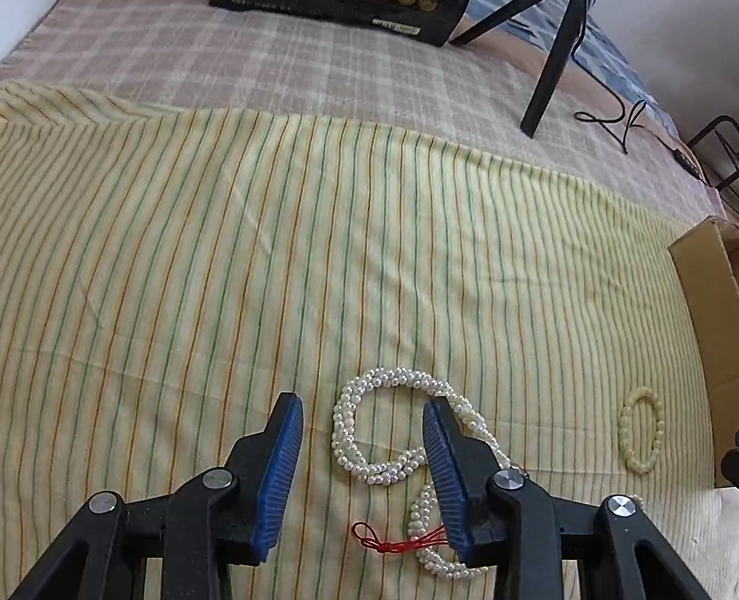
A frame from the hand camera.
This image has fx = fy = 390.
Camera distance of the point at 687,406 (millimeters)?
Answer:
235 millimeters.
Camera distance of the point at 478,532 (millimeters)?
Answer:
65 millimeters.
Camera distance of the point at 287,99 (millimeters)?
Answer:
226 millimeters.
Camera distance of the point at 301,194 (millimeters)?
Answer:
197 millimeters.
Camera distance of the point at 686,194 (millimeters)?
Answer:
398 millimeters.
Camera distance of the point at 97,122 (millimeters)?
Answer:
175 millimeters.
